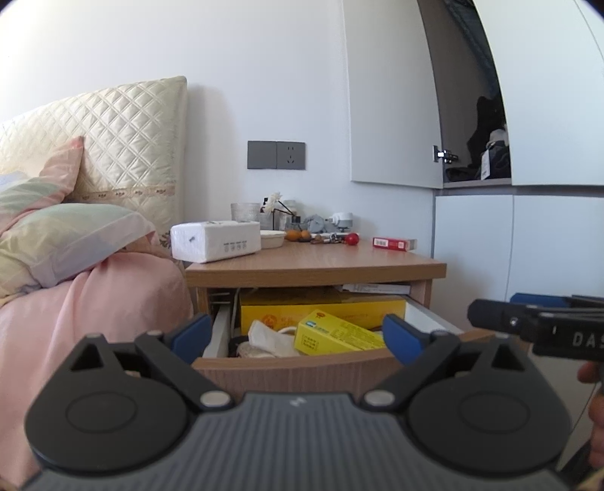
Of the red box at pixel 393,243 and the large yellow box at pixel 321,308, the one nearer the lens is the large yellow box.
The white cloth at pixel 270,340 is at a depth of fourteen inches.
The camera is separated from the white tissue pack at pixel 215,240 by sixteen inches.
The distance from the camera to the smaller yellow box at pixel 336,334 is thirteen inches.
The distance between the lens and point 414,347 is four inches.
The image puts point 321,122 at a depth of thirty-two inches.
A string stretched from the large yellow box at pixel 321,308 to the white tissue pack at pixel 215,240 would measure seven inches.
Looking through the camera, point 160,214 is about twenty-five inches away.
